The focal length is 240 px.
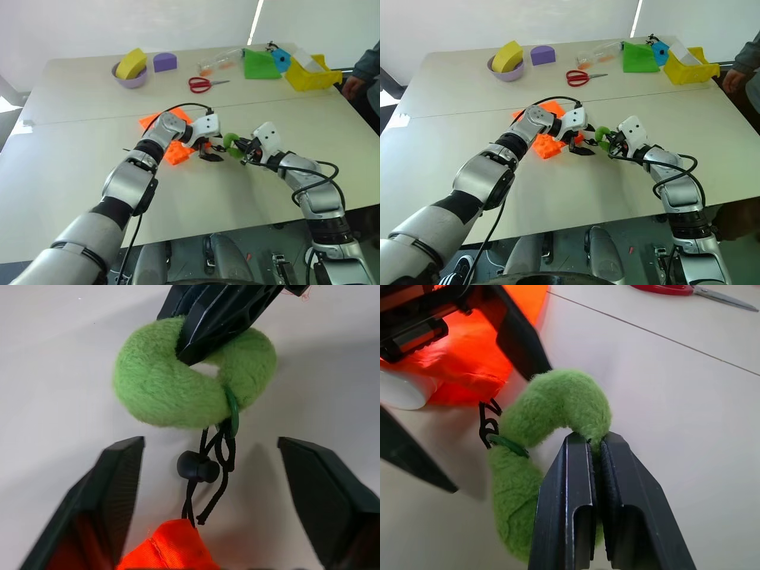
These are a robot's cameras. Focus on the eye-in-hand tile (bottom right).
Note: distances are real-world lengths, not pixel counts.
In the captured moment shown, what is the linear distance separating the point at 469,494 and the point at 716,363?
0.752ft

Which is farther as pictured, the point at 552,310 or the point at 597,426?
the point at 552,310

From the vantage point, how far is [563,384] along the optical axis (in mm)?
95

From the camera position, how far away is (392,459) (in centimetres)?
9.3

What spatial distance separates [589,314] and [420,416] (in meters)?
0.190

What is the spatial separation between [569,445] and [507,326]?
0.077 metres

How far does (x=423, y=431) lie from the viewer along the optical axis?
14.1 cm

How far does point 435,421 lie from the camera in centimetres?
14.6

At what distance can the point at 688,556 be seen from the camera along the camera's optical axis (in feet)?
0.167

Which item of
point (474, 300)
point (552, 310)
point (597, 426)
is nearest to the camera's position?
point (597, 426)

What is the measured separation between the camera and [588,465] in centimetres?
7.1

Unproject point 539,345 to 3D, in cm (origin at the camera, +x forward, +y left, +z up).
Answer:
(12.7, 1.5, 4.4)

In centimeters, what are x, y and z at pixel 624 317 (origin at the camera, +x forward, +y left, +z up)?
(24.9, -6.1, 11.5)

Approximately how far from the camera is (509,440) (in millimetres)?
98

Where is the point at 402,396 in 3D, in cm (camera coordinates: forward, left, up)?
(14.3, 10.1, 1.8)

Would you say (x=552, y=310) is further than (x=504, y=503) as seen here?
Yes

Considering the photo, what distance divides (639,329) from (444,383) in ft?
0.621

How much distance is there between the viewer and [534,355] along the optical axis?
12.6 cm

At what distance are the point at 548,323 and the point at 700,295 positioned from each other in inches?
8.61

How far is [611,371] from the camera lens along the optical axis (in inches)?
7.55

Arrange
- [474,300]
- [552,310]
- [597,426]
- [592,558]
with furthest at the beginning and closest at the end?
[552,310]
[474,300]
[597,426]
[592,558]

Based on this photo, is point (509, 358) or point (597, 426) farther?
point (509, 358)

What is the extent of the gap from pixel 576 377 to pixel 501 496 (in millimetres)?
54
